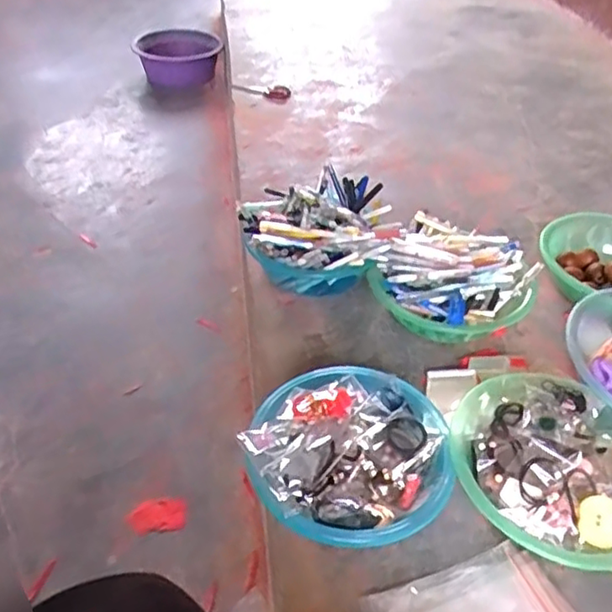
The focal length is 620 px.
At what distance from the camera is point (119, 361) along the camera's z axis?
1092 mm

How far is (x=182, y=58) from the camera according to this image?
1828 mm

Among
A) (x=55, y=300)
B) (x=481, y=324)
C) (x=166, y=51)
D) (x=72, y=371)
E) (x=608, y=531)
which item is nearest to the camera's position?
(x=608, y=531)

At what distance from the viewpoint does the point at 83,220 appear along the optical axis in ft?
4.606

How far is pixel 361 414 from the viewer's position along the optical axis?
2.318 feet

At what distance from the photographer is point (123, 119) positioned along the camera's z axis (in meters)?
1.721

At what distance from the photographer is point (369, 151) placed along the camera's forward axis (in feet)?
4.301

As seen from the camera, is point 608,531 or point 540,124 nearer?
point 608,531

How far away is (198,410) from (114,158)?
0.770m

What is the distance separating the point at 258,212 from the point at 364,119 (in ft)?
1.834

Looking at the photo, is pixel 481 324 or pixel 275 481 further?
pixel 481 324

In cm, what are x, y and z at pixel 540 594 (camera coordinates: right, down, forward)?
(23.5, 29.0, 62.7)

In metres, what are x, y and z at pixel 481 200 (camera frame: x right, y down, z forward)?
(0.325, -0.196, 1.158)

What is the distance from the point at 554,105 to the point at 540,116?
0.129m

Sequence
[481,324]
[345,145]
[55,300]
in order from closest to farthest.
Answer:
[481,324]
[55,300]
[345,145]

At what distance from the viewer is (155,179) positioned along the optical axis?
5.024 feet

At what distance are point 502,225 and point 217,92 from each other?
3.763ft

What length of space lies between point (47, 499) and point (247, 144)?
765mm

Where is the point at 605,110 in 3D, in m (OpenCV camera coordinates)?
(0.702, -0.458, 1.462)

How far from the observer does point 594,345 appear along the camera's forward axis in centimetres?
86.9

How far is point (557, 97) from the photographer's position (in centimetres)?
160.3

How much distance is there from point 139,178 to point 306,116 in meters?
0.422

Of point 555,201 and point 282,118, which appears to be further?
point 282,118
